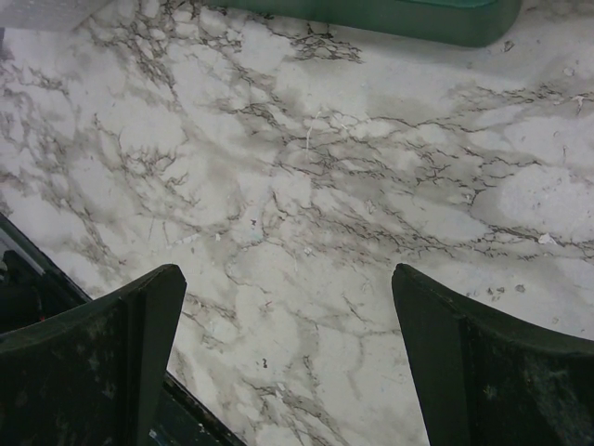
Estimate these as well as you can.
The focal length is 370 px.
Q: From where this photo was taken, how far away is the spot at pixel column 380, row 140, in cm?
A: 28.9 cm.
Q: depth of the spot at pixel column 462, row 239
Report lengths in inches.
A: 10.5 in.
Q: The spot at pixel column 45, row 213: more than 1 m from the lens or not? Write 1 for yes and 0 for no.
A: 0
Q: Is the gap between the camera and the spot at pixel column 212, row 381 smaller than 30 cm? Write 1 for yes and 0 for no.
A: 0
